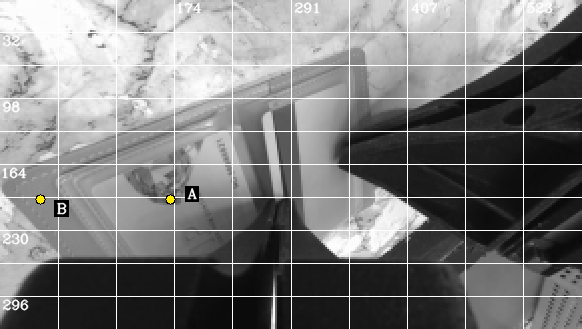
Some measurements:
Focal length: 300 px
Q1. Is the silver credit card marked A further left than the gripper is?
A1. Yes

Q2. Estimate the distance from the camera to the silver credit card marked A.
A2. Measured from the camera, the silver credit card marked A is 5 inches away.

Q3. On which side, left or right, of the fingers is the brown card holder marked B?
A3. Measured against the claw, the brown card holder marked B lies left.

